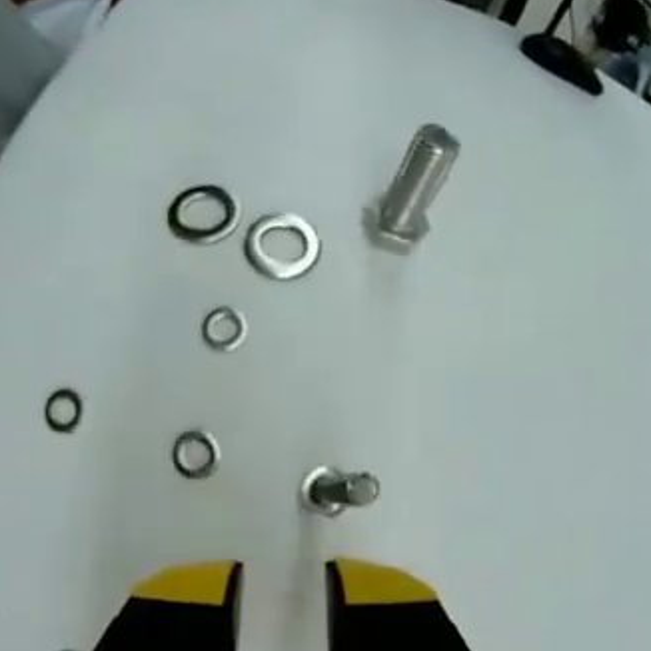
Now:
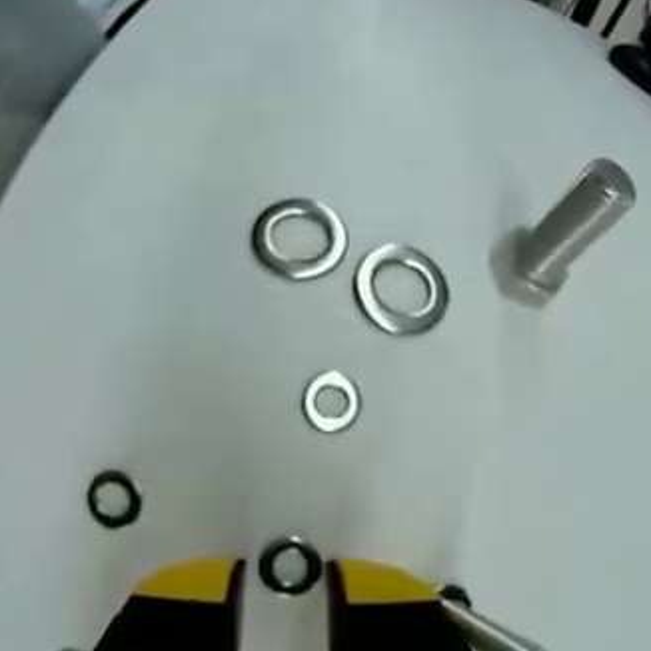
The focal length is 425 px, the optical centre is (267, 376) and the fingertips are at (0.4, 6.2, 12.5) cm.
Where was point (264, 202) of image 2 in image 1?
[179, 188]
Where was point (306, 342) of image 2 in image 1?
[207, 289]
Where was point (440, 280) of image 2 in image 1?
[315, 236]
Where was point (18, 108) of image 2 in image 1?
out of view
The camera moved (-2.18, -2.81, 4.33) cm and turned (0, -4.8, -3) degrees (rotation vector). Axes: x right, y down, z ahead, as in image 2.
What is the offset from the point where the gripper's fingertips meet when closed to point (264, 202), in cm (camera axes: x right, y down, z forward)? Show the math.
Match in image 1: (179, 188)
Lens distortion: too large to triangulate
Depth by eye ≈ 15.6 cm
Right of the camera ≈ -0.1 cm
Down from the camera ≈ -6.8 cm
From the fingertips = (right, down, depth) − fingertips = (-0.1, -6.8, 15.6) − (0.4, 6.2, 12.5) = (-0.5, -13.0, 3.1) cm
If I closed now, would that point be between the fingertips? no
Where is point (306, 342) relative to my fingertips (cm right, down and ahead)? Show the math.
Match in image 1: (207, 289)
Lens distortion: small
Without the rotation = (207, 289) rotated by (0, 4.8, 3) degrees = (248, 288)
Shift in x = 248 − 306 = -58 px
Pixels from centre = 248 − 267 = -19 px
Depth = (focal length × move right − pixels from centre × move ahead) / shift = (425 × (-2.18) − (-19) × 4.33) / (-58) = (-926.5 − (-82.27)) / (-58) = -844.23 / (-58) = 14.6 cm
Right of the camera = (x − centre x) × depth / focal length = (306 − 267) × 14.6 / 425 = 1.3 cm
Down from the camera = (y − centre y) × depth / focal length = (342 − 376) × 14.6 / 425 = -1.2 cm
From the fingertips = (right, down, depth) − fingertips = (1.3, -1.2, 14.6) − (0.4, 6.2, 12.5) = (0.9, -7.4, 2.1) cm
If I closed now, would that point be between the fingertips? no
